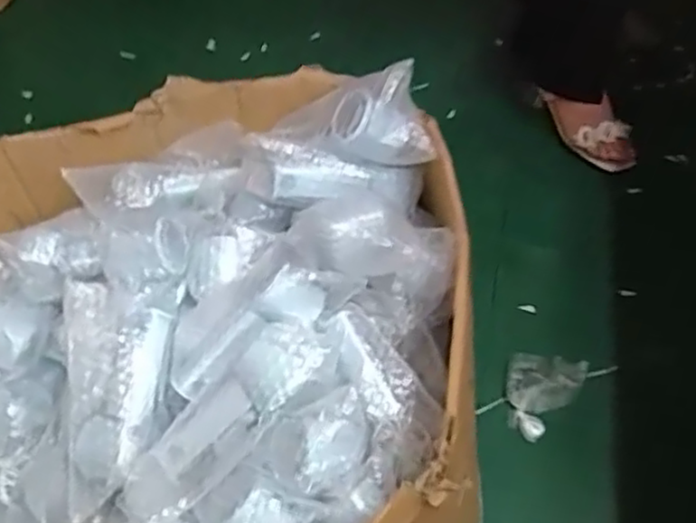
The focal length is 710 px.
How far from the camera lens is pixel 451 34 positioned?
1521 millimetres

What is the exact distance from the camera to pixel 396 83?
0.653 m

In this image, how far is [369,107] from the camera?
2.172 feet

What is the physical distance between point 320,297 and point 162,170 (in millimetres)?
257

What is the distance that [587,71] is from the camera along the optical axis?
1.377 m

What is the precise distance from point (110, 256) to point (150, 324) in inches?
2.98

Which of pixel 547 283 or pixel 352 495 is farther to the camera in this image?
pixel 547 283

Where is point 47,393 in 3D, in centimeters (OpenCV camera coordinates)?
(-30.3, 13.3, 71.2)

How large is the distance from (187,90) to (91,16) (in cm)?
89.0

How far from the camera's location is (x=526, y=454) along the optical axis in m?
0.850

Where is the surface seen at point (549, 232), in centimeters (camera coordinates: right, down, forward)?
(30.8, -4.4, 108.0)

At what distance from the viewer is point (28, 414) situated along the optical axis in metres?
0.681

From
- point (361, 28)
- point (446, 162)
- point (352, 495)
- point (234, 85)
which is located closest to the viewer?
point (352, 495)

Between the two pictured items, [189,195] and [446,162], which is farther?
[189,195]

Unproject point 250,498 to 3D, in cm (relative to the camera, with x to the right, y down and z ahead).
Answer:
(-7.2, 17.6, 52.5)

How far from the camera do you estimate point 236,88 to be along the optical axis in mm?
745

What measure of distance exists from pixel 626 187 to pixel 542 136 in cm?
15.3

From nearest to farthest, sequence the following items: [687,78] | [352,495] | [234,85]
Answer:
[352,495] < [234,85] < [687,78]

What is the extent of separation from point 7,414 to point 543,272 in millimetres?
736

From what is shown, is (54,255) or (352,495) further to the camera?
(54,255)

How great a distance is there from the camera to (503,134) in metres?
1.156

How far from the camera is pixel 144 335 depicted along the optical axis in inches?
25.29

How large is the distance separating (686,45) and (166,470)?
1.171 meters
